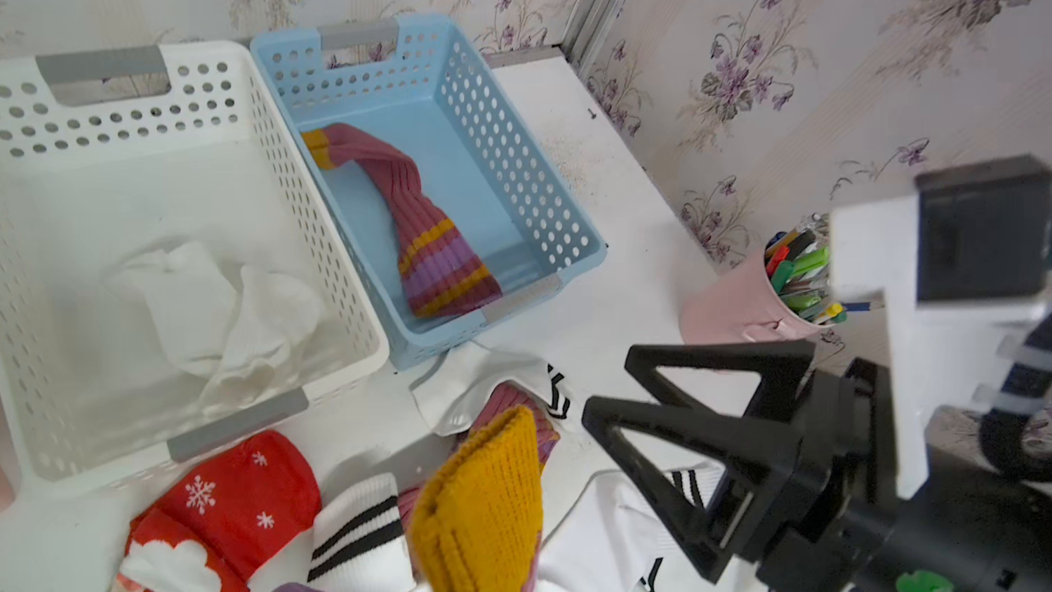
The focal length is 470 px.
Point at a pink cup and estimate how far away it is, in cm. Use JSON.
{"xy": [735, 312], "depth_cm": 46.2}
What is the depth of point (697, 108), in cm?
60.5
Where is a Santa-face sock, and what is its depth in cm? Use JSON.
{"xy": [244, 502], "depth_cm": 33.3}
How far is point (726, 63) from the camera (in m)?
0.560
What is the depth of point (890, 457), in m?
0.157
